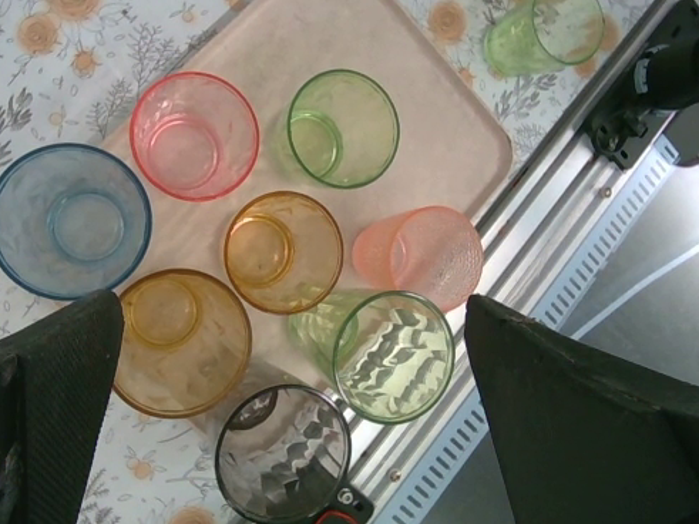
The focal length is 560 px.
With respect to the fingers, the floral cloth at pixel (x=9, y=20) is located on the left.
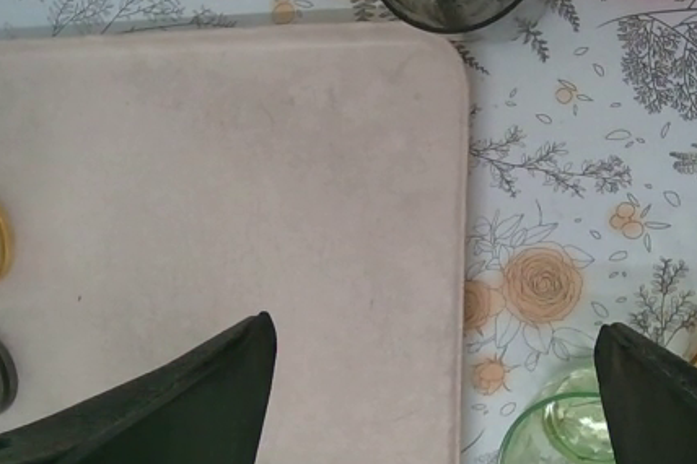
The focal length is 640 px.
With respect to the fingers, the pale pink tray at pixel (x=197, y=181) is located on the left.
